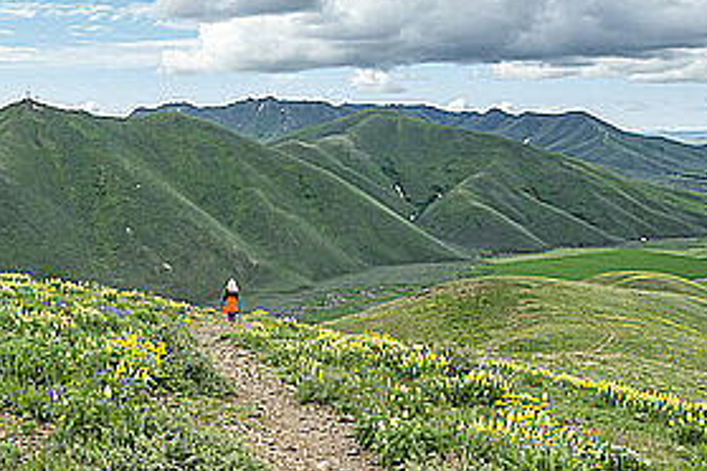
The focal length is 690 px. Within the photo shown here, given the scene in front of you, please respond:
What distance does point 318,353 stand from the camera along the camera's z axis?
50.5 ft

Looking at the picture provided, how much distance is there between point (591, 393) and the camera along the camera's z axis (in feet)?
51.9

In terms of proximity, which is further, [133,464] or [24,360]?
[24,360]

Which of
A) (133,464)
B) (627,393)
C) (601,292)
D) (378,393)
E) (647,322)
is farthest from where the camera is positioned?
(601,292)

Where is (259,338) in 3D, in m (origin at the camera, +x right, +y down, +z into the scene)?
(-2.40, 2.63, 17.20)

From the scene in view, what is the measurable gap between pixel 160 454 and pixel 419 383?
6.57m

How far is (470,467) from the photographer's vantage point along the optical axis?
8.70 m

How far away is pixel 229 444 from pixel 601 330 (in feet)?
101

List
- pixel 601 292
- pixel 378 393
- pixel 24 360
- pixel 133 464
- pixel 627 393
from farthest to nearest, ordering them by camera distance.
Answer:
pixel 601 292, pixel 627 393, pixel 378 393, pixel 24 360, pixel 133 464

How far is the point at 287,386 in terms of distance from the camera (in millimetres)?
13492

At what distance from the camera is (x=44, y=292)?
55.7 ft

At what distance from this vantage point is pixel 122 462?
23.9 feet

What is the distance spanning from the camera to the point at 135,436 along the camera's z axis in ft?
26.3

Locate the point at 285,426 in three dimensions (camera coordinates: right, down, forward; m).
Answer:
(-1.13, 3.16, 11.05)

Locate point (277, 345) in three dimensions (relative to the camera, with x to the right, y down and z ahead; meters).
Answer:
(-1.86, 2.68, 16.37)

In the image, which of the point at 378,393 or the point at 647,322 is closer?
the point at 378,393

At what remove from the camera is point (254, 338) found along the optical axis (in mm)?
17133

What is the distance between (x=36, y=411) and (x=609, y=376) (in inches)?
806

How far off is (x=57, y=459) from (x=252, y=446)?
3.27 meters

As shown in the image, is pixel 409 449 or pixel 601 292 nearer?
pixel 409 449

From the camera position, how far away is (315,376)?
1312 cm

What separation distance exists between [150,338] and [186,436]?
5.57 metres

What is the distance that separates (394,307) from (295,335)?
129 feet
